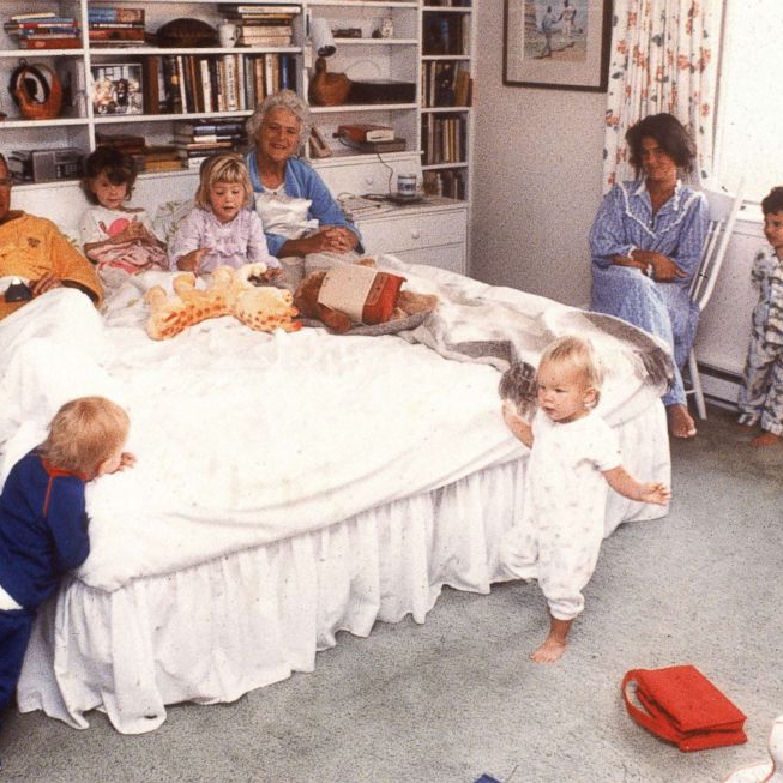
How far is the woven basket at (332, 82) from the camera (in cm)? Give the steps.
Edges: (324, 57), (324, 106)
True size: about 22.3 cm
Apparent size = 106 - 57 = 49 px
Focal length: about 1050 px
Distance = focal length * true size / apparent size = 1050 * 22.3 / 49 = 477.9 cm
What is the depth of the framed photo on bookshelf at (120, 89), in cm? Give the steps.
Edges: (91, 88), (143, 88)
True size: about 20.7 cm
Apparent size = 143 - 91 = 52 px
Distance = focal length * true size / apparent size = 1050 * 20.7 / 52 = 418.0 cm
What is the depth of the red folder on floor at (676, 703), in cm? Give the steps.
Edges: (625, 709), (741, 710)
True size: about 25.9 cm
Apparent size = sqrt((741 - 625)^2 + (710 - 709)^2) = 116 px
Distance = focal length * true size / apparent size = 1050 * 25.9 / 116 = 234.4 cm
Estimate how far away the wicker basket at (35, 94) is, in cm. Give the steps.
Edges: (35, 63), (35, 120)
True size: about 21.8 cm
Apparent size = 120 - 63 = 57 px
Distance = focal length * true size / apparent size = 1050 * 21.8 / 57 = 401.6 cm
